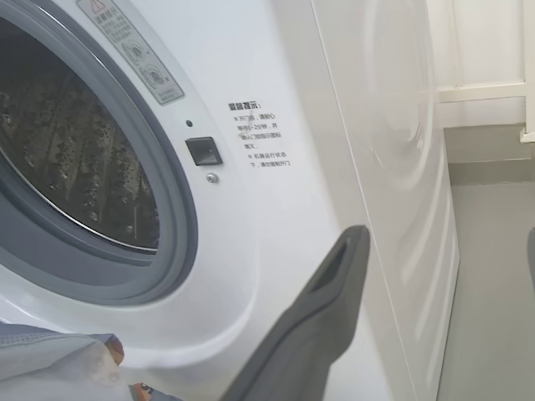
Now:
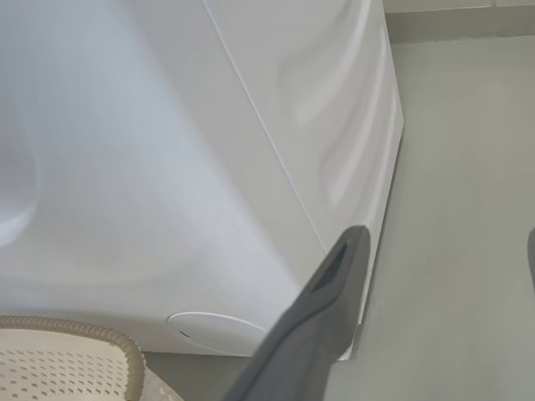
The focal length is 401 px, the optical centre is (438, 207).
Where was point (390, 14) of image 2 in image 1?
[451, 163]
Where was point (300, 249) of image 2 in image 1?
[398, 376]
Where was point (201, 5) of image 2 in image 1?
[367, 225]
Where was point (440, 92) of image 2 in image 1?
[490, 230]
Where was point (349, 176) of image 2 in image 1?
[426, 313]
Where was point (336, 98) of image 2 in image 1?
[421, 255]
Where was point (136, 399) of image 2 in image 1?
out of view
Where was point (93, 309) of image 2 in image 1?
out of view
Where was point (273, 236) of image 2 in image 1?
[385, 367]
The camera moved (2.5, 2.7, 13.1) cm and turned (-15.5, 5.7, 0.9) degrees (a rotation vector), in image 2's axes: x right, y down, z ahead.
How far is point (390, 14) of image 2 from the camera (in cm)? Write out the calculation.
Same point in image 1: (451, 163)
Lens distortion: small
With the camera's turn undone = (451, 163) rotated by (15.5, -5.7, -0.9) degrees = (409, 47)
Parallax in y = 47 - 14 = 33 px
Pixels from centre = 47 - 207 = -160 px
Depth = (focal length × move down - pixels from centre × move ahead) / parallax = (401 × 2.7 - (-160) × 13.1) / 33 = (1082.7 - (-2096)) / 33 = 3178.7 / 33 = 96.3 cm
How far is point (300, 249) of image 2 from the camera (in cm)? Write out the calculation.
Same point in image 1: (398, 376)
Lens distortion: small
With the camera's turn undone = (398, 376) rotated by (15.5, -5.7, -0.9) degrees = (363, 261)
Parallax in x = 363 - 300 = 63 px
Pixels from centre = 363 - 438 = -75 px
Depth = (focal length × move right - pixels from centre × move ahead) / parallax = (401 × 2.5 - (-75) × 13.1) / 63 = (1002.5 - (-982.5)) / 63 = 1985 / 63 = 31.5 cm
